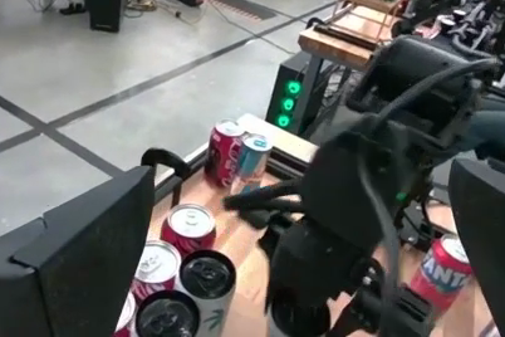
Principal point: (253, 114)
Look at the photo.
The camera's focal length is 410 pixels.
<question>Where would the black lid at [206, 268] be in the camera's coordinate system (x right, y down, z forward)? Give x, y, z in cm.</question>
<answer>-4.3, 14.6, 38.4</answer>
